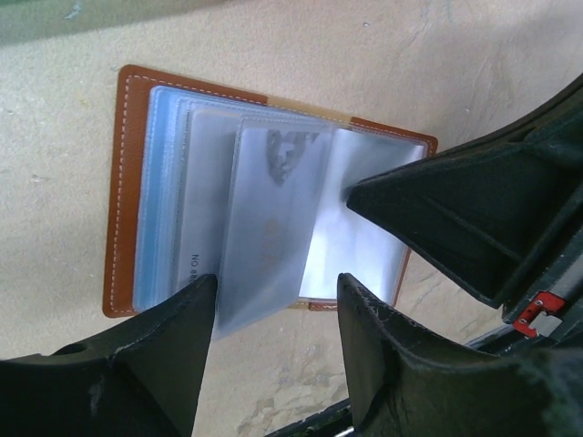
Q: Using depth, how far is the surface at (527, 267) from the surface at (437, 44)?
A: approximately 0.119 m
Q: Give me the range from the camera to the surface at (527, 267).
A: approximately 0.128 m
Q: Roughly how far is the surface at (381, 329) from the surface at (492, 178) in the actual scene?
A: approximately 0.082 m
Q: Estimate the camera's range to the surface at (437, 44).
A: approximately 0.178 m
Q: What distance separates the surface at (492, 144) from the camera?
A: approximately 0.132 m
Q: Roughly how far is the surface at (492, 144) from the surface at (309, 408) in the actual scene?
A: approximately 0.192 m
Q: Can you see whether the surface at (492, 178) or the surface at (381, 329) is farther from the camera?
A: the surface at (492, 178)
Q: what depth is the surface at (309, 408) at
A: approximately 0.231 m
